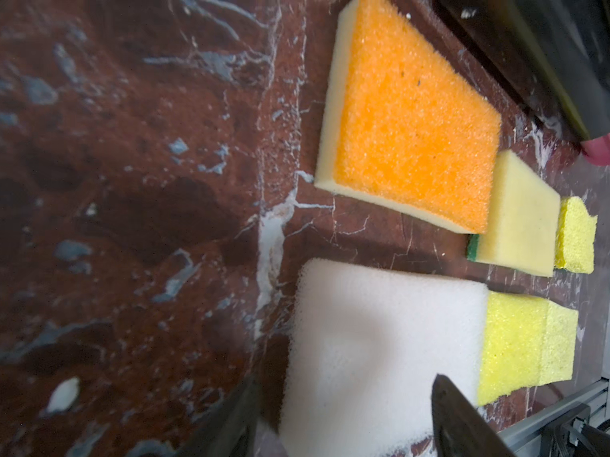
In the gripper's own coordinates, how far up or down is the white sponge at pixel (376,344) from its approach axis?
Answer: Up 2 mm.
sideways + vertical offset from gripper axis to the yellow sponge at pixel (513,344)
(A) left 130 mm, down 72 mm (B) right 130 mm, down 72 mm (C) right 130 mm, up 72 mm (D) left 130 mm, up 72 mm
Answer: B
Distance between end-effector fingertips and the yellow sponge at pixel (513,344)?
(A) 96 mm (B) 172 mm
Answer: B
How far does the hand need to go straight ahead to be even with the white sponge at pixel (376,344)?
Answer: 18 mm.
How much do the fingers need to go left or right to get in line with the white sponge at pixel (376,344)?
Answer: Right 14 mm.
